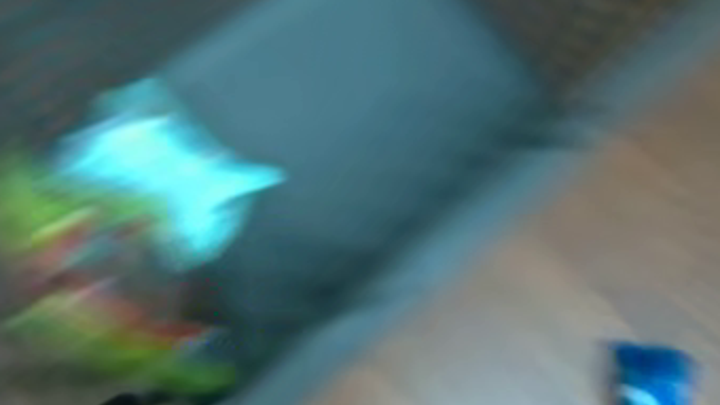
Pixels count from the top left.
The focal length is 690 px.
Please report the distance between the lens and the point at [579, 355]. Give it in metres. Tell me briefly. Close to 0.511 m.
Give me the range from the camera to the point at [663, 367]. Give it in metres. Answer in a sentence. The depth is 0.498 m.
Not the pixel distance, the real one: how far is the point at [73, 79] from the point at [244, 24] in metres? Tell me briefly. Straight line: 0.131 m.
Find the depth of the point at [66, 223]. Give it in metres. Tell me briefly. About 0.497 m from the camera.
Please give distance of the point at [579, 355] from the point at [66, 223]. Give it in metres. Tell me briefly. Somewhere around 0.381 m.
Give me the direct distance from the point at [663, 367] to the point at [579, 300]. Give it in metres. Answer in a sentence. That's roughly 0.080 m.
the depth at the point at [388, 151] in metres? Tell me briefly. Estimated at 0.524 m.
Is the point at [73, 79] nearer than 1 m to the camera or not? Yep.
